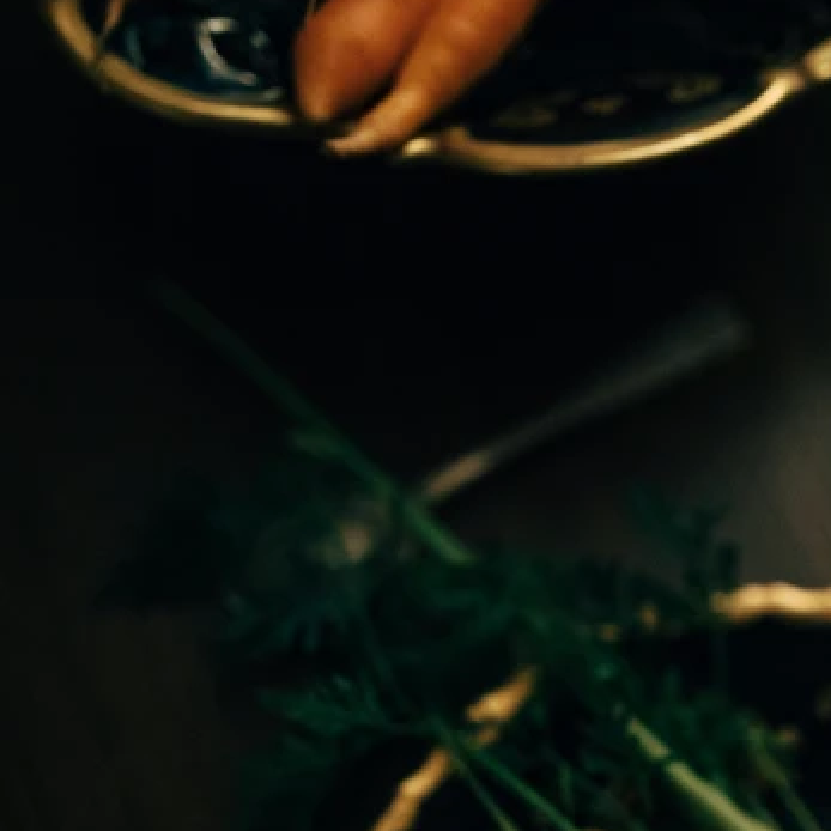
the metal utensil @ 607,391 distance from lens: 21.0 inches
